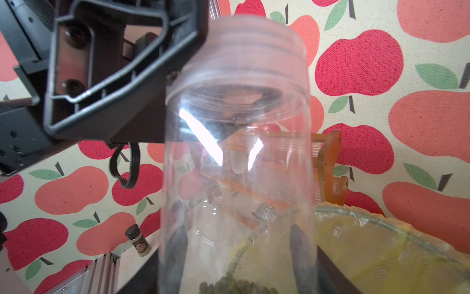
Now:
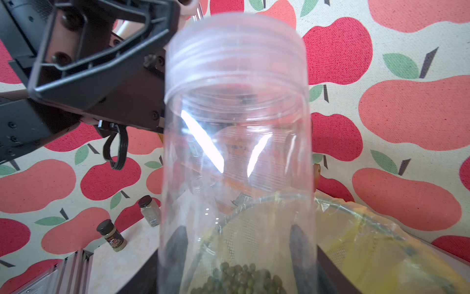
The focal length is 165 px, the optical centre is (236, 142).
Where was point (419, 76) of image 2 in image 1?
[459, 86]
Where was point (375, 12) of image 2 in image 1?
[406, 24]
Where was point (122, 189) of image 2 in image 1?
[147, 196]
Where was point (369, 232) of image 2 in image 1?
[416, 252]
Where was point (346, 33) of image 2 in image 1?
[373, 45]
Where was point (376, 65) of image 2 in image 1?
[408, 75]
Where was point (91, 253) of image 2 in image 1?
[117, 256]
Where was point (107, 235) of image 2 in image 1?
[134, 240]
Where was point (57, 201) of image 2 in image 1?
[92, 205]
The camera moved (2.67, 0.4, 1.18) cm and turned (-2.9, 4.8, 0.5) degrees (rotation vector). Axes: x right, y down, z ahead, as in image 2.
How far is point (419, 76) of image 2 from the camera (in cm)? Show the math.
In image 1: (459, 86)
Lens distortion: small
Without the rotation = (459, 86) rotated by (2.9, -4.8, -0.5) degrees = (427, 81)
Shift in x = 427 − 419 = 8 px, too small to triangulate
Depth ≈ 30.3 cm
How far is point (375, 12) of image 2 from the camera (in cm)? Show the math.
In image 1: (406, 24)
Lens distortion: small, but non-square pixels can throw off triangulation
Depth ≈ 31.0 cm
